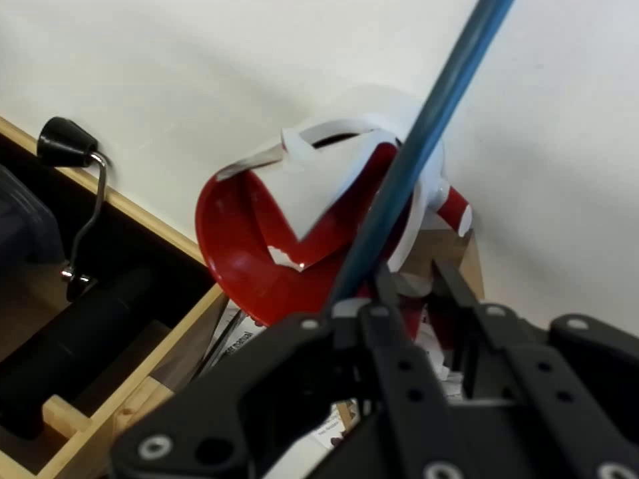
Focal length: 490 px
I want to know how far the spot at x=384, y=89 is from the camera.
Options: 388 mm | 250 mm

250 mm

From where the camera sits, does the spot at x=69, y=42 lie nearer than the spot at x=568, y=439?
Options: No | Yes

No

Please report the distance between the lens and the black tube located at x=69, y=352.
Options: 315 mm | 587 mm

315 mm

What's the camera depth reading for the wooden box located at x=172, y=360?
Options: 321 mm | 2955 mm | 1410 mm | 673 mm

321 mm

depth from camera for the spot at x=88, y=169
Options: 709 mm | 374 mm | 1342 mm

374 mm

